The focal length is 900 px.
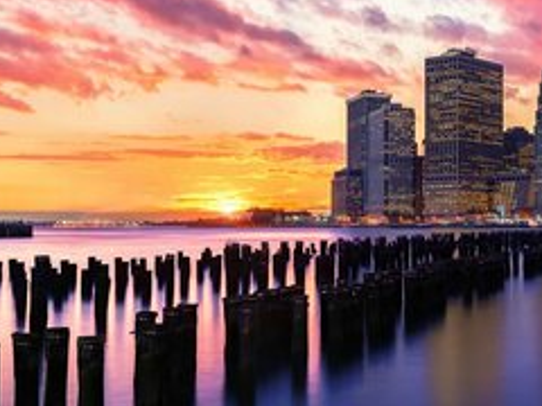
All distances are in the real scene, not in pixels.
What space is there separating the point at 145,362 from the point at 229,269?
25111 mm

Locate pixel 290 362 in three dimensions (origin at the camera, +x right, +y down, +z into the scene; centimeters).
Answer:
(45, 333, 1935)

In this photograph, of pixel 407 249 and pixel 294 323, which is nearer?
pixel 294 323

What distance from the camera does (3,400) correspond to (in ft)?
55.4

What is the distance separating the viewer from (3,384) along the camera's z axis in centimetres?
1863

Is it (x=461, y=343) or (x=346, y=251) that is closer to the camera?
(x=461, y=343)

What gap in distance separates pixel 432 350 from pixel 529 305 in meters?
11.4

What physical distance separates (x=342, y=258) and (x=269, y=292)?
25.0 m

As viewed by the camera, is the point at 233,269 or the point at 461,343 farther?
the point at 233,269

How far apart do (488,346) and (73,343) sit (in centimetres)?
1029

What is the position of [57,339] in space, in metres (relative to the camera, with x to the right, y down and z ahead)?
(-2.79, 1.81, 12.92)

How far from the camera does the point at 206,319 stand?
29139 mm

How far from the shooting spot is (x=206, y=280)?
4711 cm

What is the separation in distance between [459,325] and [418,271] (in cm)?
447

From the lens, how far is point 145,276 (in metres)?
36.8

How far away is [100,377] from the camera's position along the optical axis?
1336 cm

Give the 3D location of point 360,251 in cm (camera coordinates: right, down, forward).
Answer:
(508, 278, 5124)

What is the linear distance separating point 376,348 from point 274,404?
6331mm

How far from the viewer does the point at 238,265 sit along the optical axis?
40257 mm

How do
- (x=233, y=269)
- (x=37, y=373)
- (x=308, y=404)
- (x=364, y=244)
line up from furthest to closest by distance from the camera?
(x=364, y=244)
(x=233, y=269)
(x=308, y=404)
(x=37, y=373)

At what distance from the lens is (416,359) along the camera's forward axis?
20.1 metres

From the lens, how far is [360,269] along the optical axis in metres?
53.5

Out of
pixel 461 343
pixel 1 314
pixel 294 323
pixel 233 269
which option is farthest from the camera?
pixel 233 269
